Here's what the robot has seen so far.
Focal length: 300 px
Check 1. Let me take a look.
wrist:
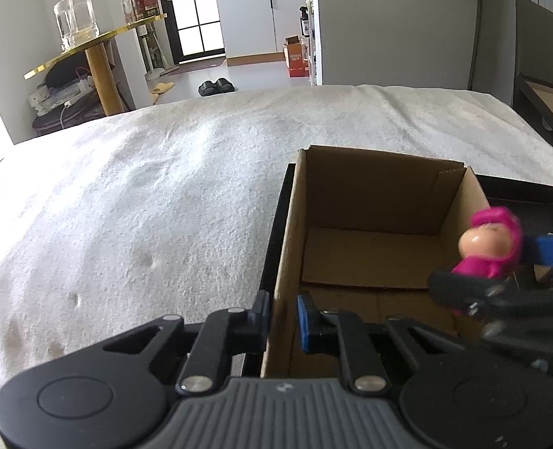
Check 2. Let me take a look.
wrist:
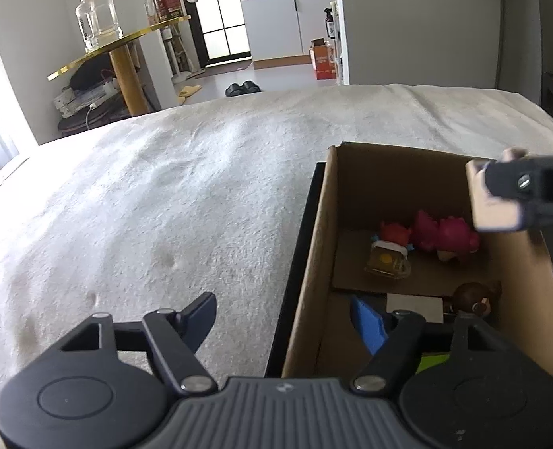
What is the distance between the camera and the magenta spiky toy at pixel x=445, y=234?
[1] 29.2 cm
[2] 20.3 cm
2
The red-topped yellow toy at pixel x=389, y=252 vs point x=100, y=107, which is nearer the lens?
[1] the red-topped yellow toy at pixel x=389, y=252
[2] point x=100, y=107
1
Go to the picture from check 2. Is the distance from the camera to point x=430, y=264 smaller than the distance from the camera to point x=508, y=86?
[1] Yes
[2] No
1
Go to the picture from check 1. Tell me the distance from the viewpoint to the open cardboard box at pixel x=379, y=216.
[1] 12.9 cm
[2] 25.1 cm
2
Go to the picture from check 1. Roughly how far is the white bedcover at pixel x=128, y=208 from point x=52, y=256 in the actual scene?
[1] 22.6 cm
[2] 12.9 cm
2
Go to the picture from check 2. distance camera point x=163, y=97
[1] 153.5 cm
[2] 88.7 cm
1
